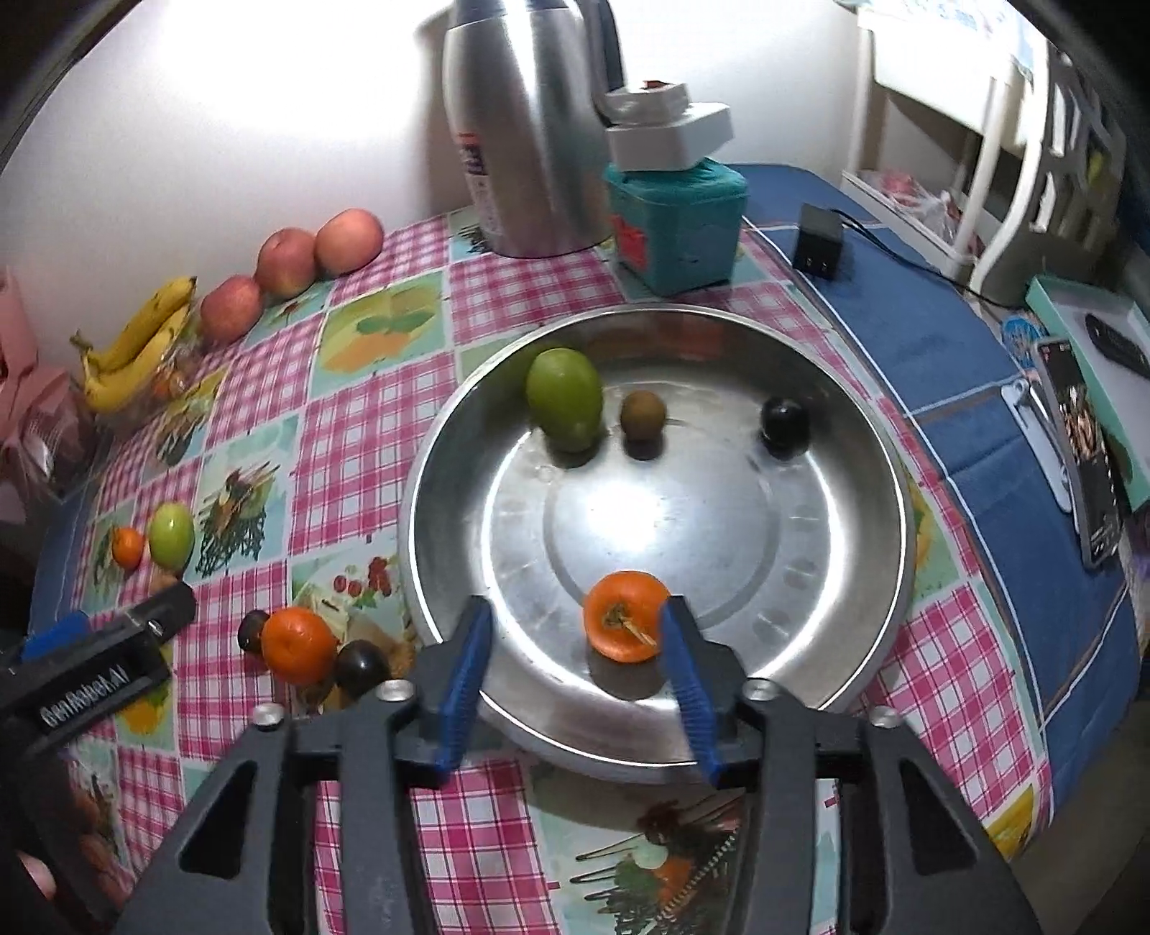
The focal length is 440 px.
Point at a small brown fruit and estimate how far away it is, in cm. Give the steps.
Position in the image: (642, 414)
Edge pixels: (643, 390), (643, 441)
Size in the image = 441 - 390 = 51 px
Physical size: about 2.6 cm
Distance = focal length * physical size / size in the image = 440 * 2.6 / 51 = 22.4 cm
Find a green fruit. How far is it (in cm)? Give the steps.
Position in the image: (565, 400)
Edge pixels: (564, 347), (564, 453)
Size in the image = 453 - 347 = 106 px
Physical size: about 5.4 cm
Distance = focal length * physical size / size in the image = 440 * 5.4 / 106 = 22.4 cm
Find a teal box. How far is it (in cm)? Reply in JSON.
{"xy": [676, 216], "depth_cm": 22.2}
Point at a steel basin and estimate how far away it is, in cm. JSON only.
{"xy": [849, 447], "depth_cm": 19.0}
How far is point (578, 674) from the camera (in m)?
0.177
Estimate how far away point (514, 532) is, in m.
0.213
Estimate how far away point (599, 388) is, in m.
0.217
